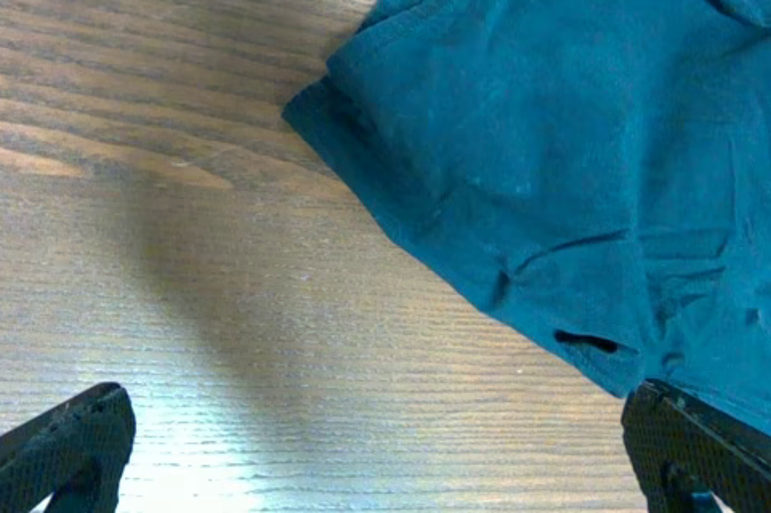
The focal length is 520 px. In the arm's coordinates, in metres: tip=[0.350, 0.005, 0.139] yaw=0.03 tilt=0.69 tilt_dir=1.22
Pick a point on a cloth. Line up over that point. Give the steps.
Cloth: pixel (595, 121)
Going straight down, the gripper lands at: (282, 353)
Offset right in the image ≈ 0.172 m
Offset up in the image ≈ 0.129 m
Image right, in the arm's axes = (cos(yaw), sin(yaw)) = (cos(0.03), sin(0.03)) = (1.000, 0.030)
Image up, in the arm's axes = (-sin(yaw), cos(yaw)) = (-0.030, 1.000)
Move = offset right * image right + offset up * image up = 0.172 * (1.000, 0.030) + 0.129 * (-0.030, 1.000) = (0.168, 0.134) m
Target = tip + move = (0.350, 0.005) + (0.168, 0.134) = (0.518, 0.139) m
Distance to move = sqrt(0.168^2 + 0.134^2) = 0.215 m
Already lined up (within 0.02 m)? 0.215 >= 0.02, so no
